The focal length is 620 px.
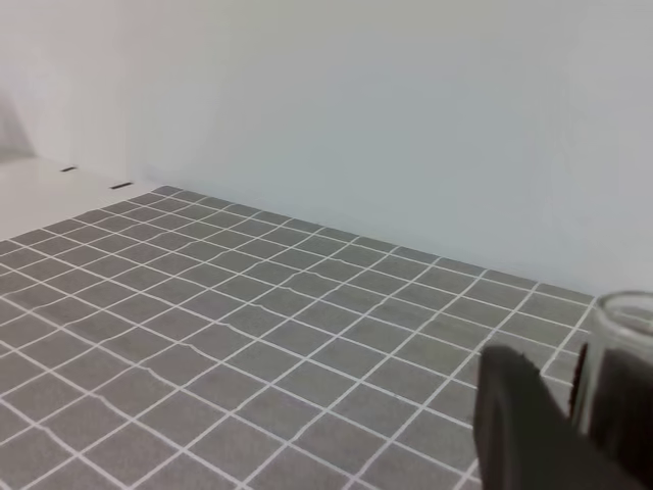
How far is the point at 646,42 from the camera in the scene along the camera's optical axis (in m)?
0.442

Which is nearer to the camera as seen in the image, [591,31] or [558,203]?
[591,31]

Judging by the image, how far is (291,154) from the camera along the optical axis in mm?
689

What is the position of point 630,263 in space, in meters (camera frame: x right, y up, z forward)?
(0.253, -0.001, 0.504)

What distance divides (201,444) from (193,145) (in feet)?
1.639

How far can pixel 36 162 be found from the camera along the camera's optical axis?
1.008m

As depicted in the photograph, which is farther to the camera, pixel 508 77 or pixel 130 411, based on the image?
pixel 508 77

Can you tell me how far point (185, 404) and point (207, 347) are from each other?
0.069m

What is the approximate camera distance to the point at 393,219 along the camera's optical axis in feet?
2.078

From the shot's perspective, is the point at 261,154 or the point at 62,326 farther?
the point at 261,154

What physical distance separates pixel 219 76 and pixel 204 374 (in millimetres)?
406

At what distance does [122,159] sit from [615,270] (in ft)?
2.185

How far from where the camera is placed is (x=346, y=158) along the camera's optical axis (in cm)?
64.3

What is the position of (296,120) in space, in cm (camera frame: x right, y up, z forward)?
(-2.0, 15.2, 66.6)

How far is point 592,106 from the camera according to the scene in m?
0.479

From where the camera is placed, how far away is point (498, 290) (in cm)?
54.0

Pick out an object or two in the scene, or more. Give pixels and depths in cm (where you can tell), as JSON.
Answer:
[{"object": "white wall", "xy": [358, 113], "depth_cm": 61.3}, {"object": "clear test tube", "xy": [624, 331]}]

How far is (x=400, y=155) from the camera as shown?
0.601 m
